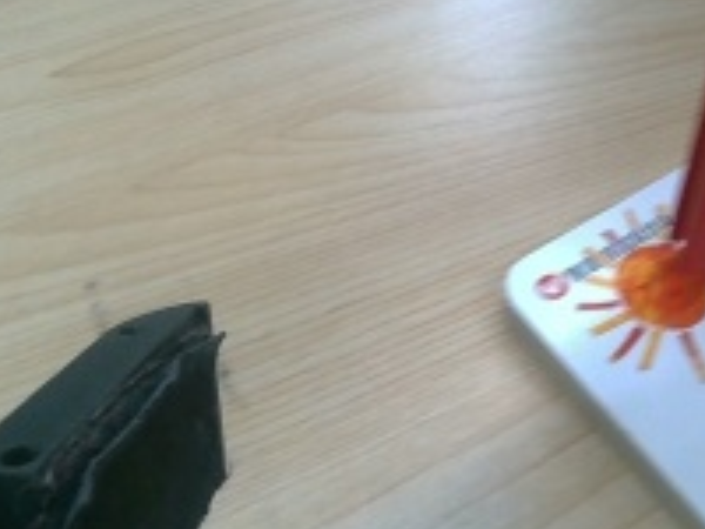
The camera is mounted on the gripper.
Q: I'm wondering how far the spot at pixel 516,163 is from the spot at pixel 431,171. (Unit: inches) A rough figure will do.
A: 1 in
Q: What's the spatial distance between the spot at pixel 336,294 and the spot at pixel 206,386?
(1) 4 in (2) 6 in (3) 2 in (4) 1 in
A: 1
Q: How far does the spot at pixel 202,167 lie from the point of view of this shot?
(1) 17 in (2) 8 in
A: 2
Q: The spot at pixel 100,266 from the spot at pixel 414,312, distance?
(1) 5 in (2) 8 in (3) 3 in (4) 2 in
A: 3
Q: If I'm looking through this camera, how far away is the spot at pixel 336,294?
(1) 4 in (2) 7 in (3) 13 in (4) 2 in
A: 2
Q: distance camera the spot at pixel 431,171
(1) 19 in (2) 8 in (3) 5 in (4) 12 in
A: 2
Q: Give the depth of the spot at pixel 100,266 relative to the camera.
(1) 3 in (2) 12 in (3) 5 in (4) 8 in
A: 4
